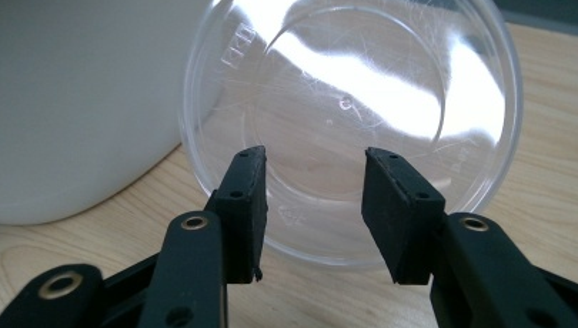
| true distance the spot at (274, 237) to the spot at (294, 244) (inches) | 0.4 |
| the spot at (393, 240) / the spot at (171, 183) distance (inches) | 5.3 |
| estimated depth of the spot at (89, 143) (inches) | 5.7 |
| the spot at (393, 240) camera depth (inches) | 3.2 |
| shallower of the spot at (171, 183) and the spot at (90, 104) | spot at (90, 104) |
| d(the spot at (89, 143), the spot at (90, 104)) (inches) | 0.8 |
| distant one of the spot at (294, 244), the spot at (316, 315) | spot at (294, 244) |
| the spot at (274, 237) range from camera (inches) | 6.1 |
